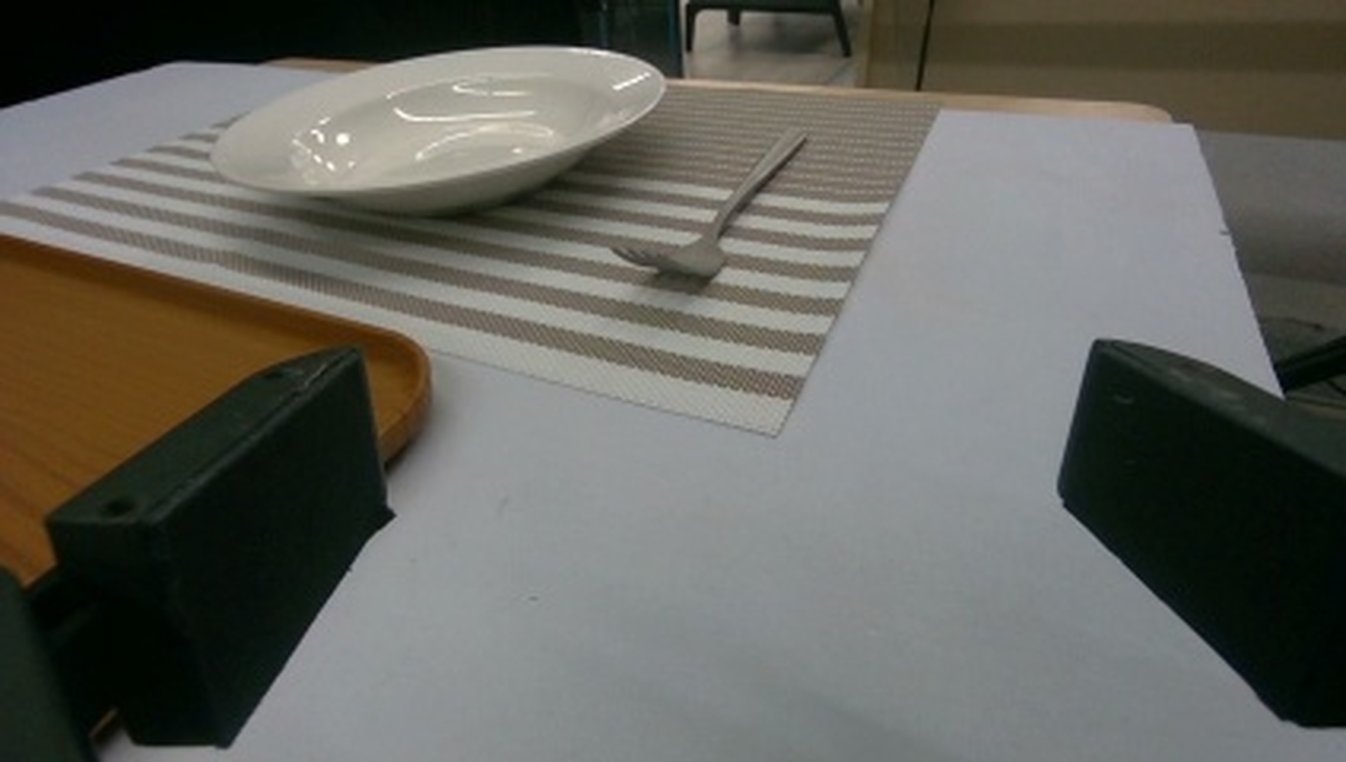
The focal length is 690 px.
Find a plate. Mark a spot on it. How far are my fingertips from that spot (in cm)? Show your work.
Where the fingertips would meet: at (726, 420), depth ≈ 11.2 cm
Plate: at (442, 122), depth ≈ 39.5 cm
Ahead = object depth - fingertip depth = 39.5 - 11.2 = 28.3 cm
Right of the fingertips ≈ -14.0 cm
Down from the fingertips ≈ -15.5 cm
Distance = √(ahead² + right² + down²) = √(28.3² + (-14.0)² + (-15.5)²) = 35.2 cm
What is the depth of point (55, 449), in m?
0.200
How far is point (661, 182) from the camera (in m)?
0.332
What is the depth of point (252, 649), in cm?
6.4
